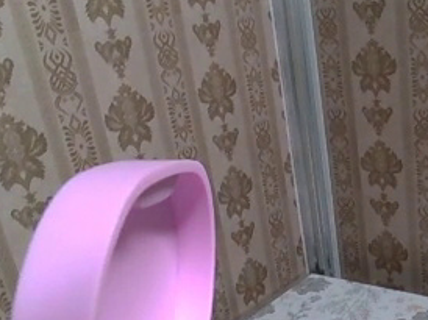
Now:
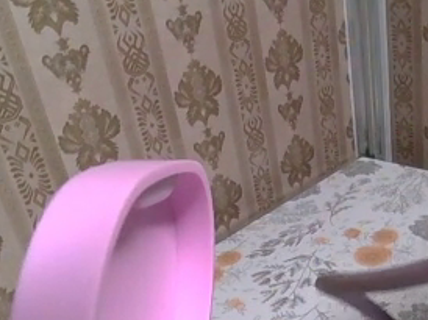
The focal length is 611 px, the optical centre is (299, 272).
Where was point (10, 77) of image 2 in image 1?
out of view
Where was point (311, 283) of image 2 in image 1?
out of view
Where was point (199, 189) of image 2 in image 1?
on the gripper
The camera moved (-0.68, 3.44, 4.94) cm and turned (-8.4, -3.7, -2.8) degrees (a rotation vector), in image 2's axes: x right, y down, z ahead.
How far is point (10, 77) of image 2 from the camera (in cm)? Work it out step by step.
Match in image 1: out of view, so can't triangulate
Estimated depth ≈ 52.7 cm
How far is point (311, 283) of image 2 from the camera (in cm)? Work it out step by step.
Match in image 1: out of view, so can't triangulate
Estimated depth ≈ 62.1 cm
